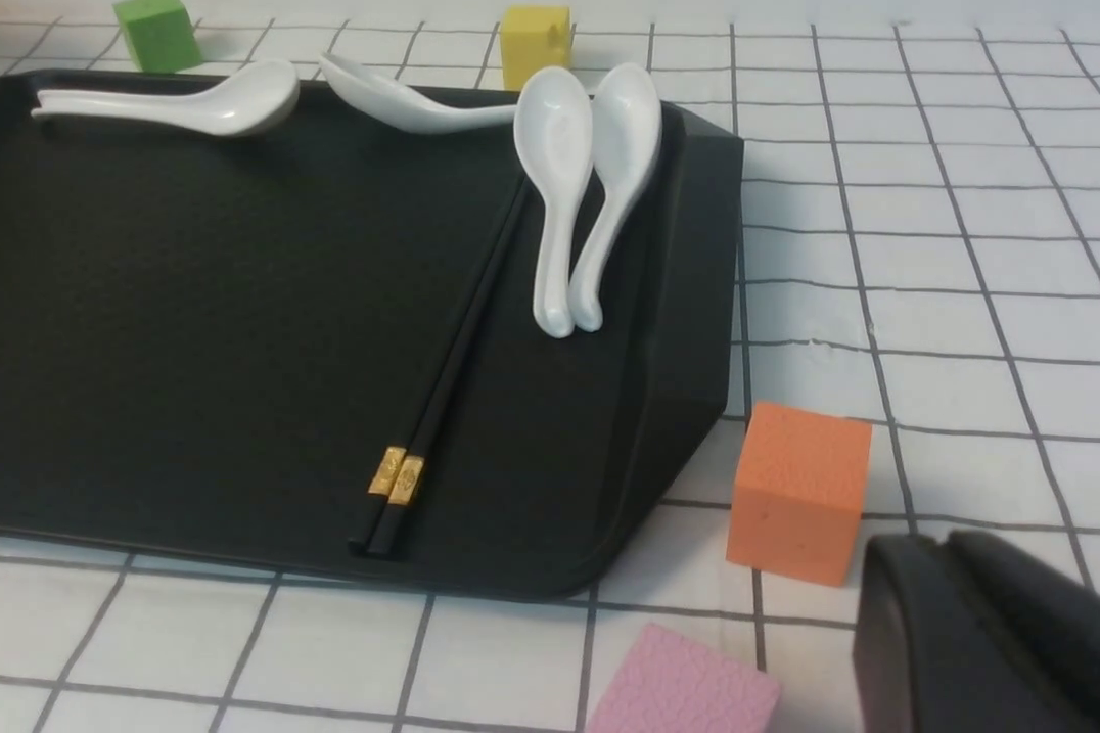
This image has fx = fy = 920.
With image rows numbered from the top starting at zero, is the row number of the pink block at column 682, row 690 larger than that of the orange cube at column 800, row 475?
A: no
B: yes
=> B
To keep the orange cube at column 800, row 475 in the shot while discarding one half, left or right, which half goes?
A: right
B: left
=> B
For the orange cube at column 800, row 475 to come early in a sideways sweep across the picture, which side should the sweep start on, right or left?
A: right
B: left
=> A
